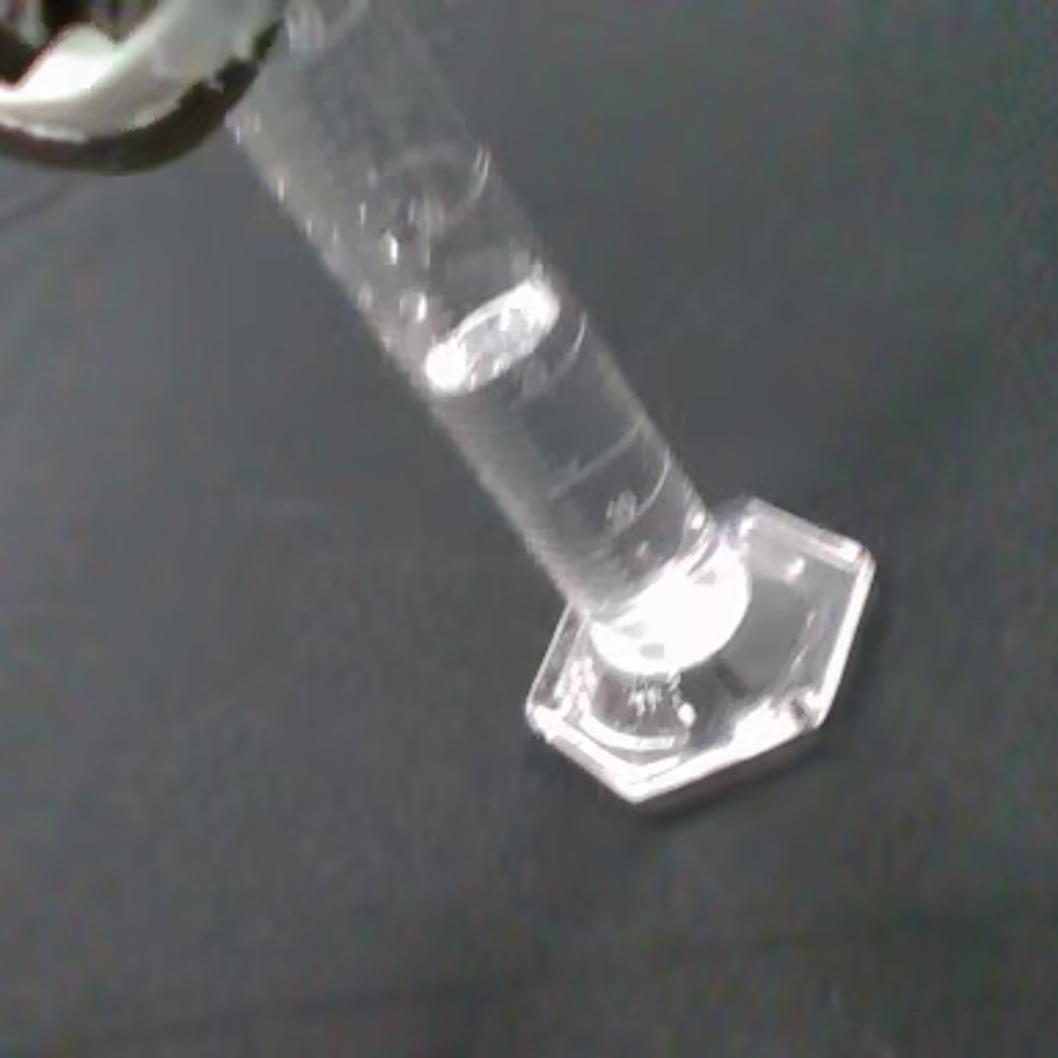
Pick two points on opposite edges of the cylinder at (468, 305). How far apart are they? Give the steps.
Real size ≈ 2.4 cm
Edge pixels: (392, 354), (543, 258)
Size in pixels = √((543 − 392)² + (354 − 258)²) = 179 px
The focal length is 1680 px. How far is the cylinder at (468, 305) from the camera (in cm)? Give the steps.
Distance = focal length × real size ÷ size in pixels = 1680 × 2.4 ÷ 179 = 22.5 cm
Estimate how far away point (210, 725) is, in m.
0.345
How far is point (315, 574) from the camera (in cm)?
36.0
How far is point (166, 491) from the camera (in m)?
0.417
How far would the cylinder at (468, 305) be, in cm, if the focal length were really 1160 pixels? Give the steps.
Distance = focal length × real size ÷ size in pixels = 1160 × 2.4 ÷ 179 = 15.6 cm
